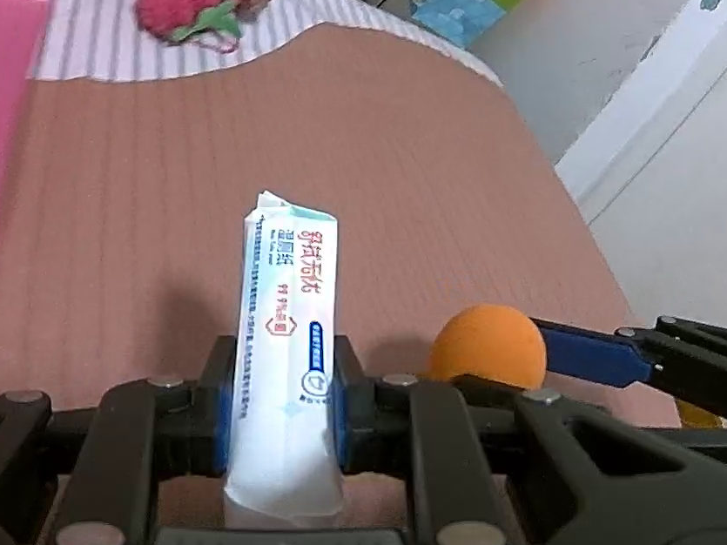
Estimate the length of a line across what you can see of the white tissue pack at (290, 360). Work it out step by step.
Physical size ≈ 1.9 cm
Edge pixels: (236, 360), (332, 360)
Apparent size = 332 - 236 = 96 px
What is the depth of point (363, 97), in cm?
40.2
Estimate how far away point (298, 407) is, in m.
0.118
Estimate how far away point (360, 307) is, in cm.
27.3
